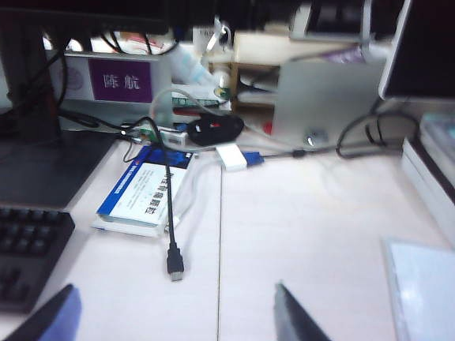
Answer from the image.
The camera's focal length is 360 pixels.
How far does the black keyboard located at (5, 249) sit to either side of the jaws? It's 22.6 cm to the left.
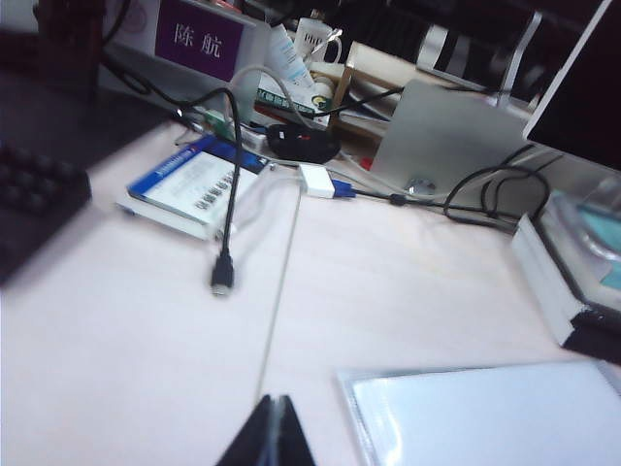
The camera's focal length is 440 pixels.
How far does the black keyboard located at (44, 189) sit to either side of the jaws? It's 21.9 cm to the left.
